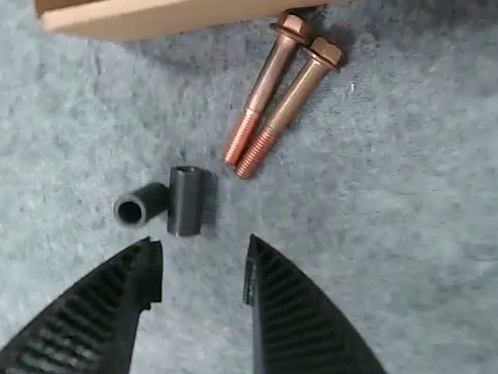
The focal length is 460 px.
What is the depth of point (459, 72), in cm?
19.0
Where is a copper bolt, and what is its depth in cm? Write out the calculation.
Pixel: (324, 56)
Edges: (236, 167), (330, 45)
Apparent size = sqrt((330 - 236)^2 + (167 - 45)^2) = 154 px
True size: about 6.8 cm
Distance from the camera = focal length * true size / apparent size = 460 * 6.8 / 154 = 20.3 cm
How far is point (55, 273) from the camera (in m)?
0.263
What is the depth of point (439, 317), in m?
0.214
